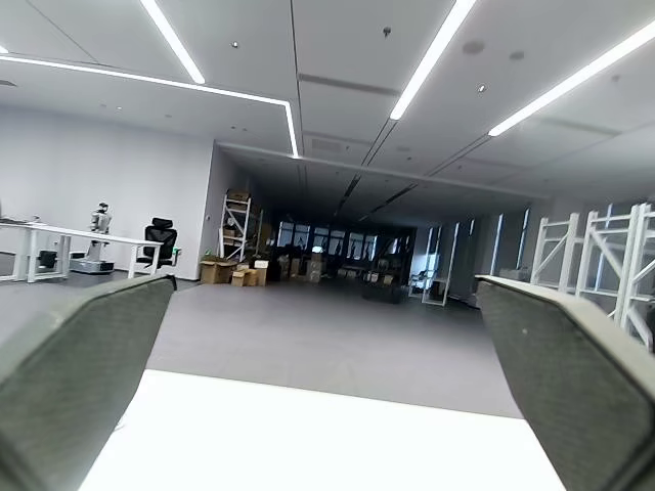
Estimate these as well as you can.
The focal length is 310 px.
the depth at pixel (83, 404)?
6.6 centimetres

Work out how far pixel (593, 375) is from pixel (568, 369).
0.6 centimetres

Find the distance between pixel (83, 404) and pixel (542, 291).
10.8 centimetres

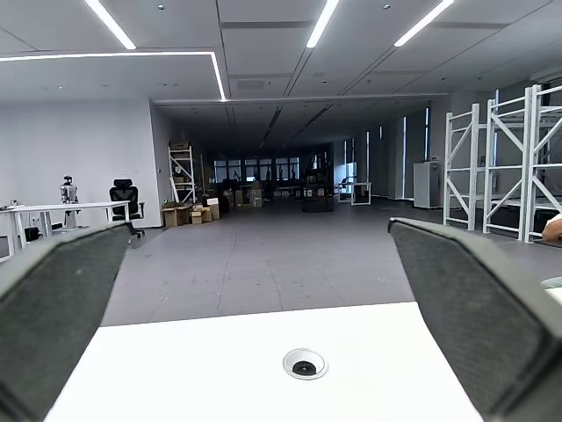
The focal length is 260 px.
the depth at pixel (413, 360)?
36.7 centimetres

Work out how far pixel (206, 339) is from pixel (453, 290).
42.3 centimetres

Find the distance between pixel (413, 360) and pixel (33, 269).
43.0 centimetres

